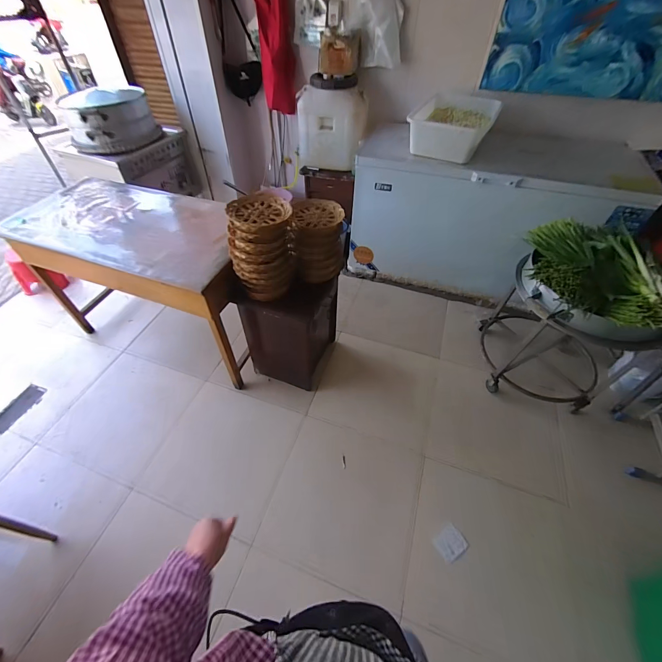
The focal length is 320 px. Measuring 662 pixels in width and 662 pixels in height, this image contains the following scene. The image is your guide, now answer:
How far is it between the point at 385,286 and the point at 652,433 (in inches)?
57.80

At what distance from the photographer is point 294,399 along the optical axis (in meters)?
1.74

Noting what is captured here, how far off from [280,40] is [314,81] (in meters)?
0.47

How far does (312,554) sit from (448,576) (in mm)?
535

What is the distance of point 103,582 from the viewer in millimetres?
1272

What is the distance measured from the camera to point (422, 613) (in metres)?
1.23

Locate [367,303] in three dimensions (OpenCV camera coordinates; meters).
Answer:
(0.238, -0.184, 2.173)

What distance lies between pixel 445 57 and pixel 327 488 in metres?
2.54

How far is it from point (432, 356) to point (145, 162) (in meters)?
2.44

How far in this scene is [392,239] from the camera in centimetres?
219.1

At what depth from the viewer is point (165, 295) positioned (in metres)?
1.59

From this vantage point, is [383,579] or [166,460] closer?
[383,579]

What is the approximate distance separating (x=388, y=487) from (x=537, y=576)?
0.60m

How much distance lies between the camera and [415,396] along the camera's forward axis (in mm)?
1725

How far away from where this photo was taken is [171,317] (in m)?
1.96

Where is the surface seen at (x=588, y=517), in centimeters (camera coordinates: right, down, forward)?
(107.8, 78.4, 144.9)

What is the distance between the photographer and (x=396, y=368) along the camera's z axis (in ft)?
5.99

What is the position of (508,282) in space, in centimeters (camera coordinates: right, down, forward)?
(106.1, -29.6, 201.1)

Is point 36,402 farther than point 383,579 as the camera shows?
Yes

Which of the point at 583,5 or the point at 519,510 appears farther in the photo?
the point at 583,5

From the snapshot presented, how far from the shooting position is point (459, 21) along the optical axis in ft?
6.21

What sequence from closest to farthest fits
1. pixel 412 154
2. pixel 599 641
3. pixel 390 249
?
pixel 599 641 → pixel 412 154 → pixel 390 249

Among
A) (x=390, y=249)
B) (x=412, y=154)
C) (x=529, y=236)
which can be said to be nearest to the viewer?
(x=529, y=236)
